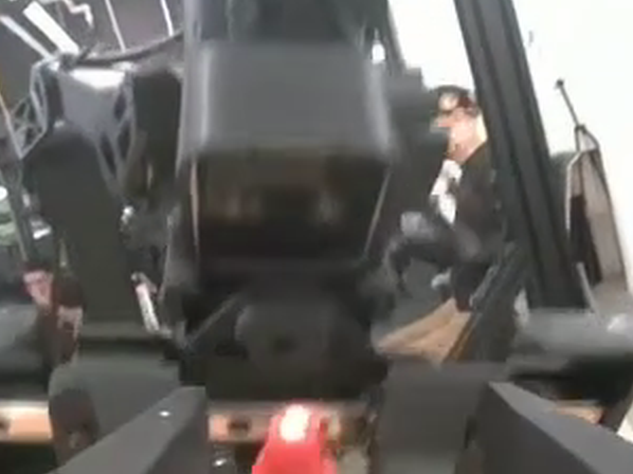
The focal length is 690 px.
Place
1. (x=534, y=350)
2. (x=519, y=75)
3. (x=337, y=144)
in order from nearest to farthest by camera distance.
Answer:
1. (x=337, y=144)
2. (x=534, y=350)
3. (x=519, y=75)

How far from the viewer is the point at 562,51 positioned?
187.27 inches

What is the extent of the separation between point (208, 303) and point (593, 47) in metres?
4.982

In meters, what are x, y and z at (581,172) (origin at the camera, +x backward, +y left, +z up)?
(-4.997, -1.878, 0.451)

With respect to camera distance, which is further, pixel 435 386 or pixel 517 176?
pixel 517 176

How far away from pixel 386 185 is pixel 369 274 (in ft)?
0.103

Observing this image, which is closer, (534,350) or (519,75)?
(534,350)

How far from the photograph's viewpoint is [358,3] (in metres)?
0.192

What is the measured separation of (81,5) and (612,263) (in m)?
3.974

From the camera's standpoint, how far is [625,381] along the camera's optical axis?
0.170 metres

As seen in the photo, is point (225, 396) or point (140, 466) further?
point (225, 396)

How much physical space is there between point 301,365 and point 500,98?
1.431ft

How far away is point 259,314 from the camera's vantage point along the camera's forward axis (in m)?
0.171

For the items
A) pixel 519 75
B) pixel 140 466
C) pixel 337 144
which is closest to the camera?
pixel 140 466

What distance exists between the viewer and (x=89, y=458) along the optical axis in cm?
7.5

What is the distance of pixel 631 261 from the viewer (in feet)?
15.275

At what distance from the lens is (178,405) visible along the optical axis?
0.093 m

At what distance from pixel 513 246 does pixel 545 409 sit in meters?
0.485

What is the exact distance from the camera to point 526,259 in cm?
56.1

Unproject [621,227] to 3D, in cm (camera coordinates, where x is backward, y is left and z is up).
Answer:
(-467.0, -203.4, 5.6)

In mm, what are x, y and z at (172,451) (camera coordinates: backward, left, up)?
(-79, 17, -25)

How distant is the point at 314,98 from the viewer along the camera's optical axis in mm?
153

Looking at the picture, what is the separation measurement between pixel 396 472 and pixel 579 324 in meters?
0.064
